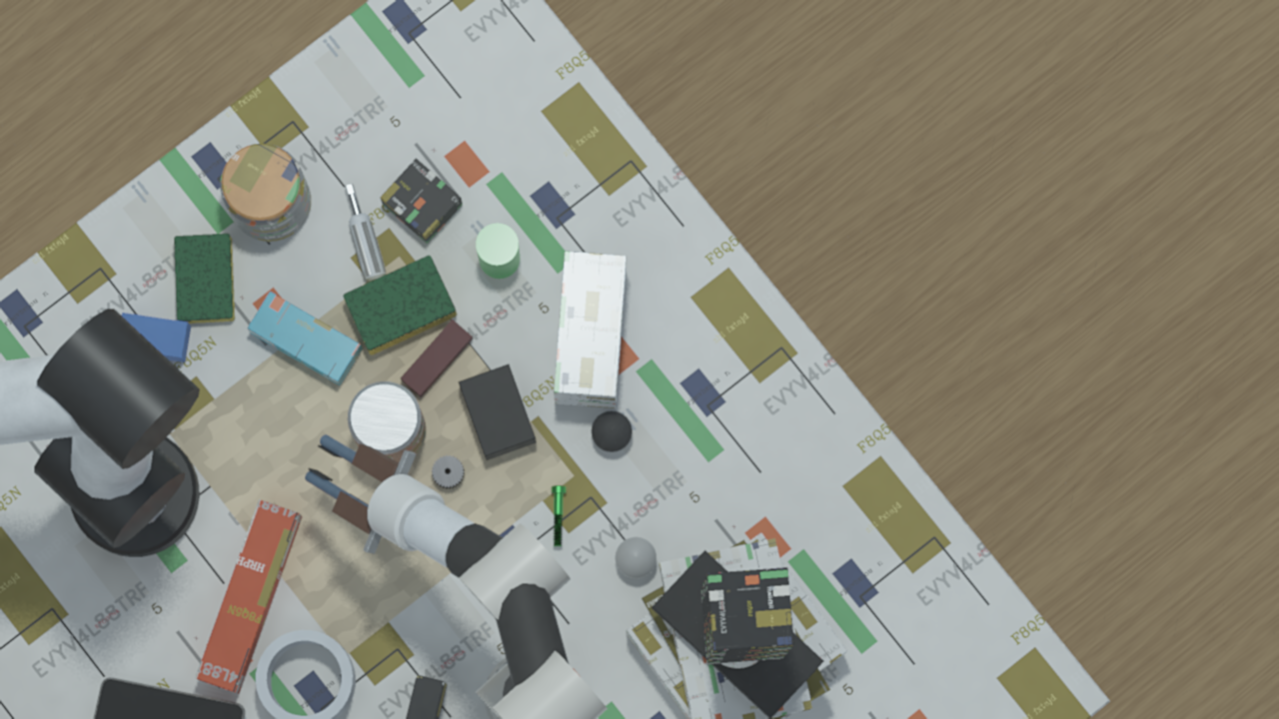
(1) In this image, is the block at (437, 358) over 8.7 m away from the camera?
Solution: no
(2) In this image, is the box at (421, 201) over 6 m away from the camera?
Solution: no
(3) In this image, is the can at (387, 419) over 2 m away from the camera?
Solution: yes
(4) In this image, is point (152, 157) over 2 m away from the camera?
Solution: yes
